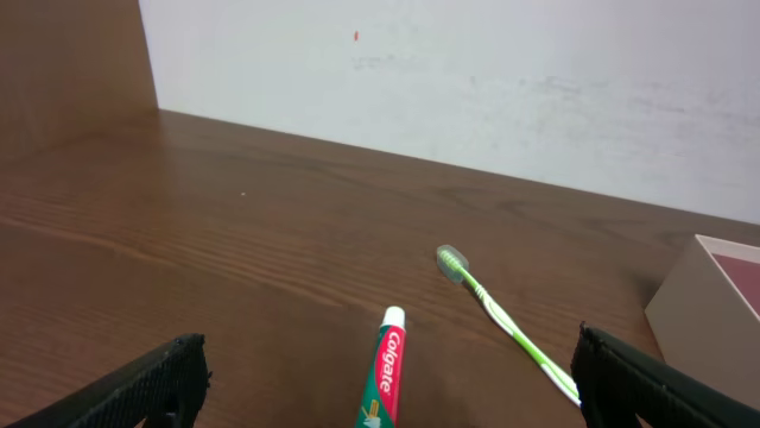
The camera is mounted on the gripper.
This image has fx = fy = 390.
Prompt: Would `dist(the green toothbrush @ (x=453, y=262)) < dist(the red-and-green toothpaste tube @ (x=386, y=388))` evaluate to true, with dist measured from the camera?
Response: No

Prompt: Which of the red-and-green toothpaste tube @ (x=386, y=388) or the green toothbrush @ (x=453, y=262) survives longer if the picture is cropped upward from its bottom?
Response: The green toothbrush

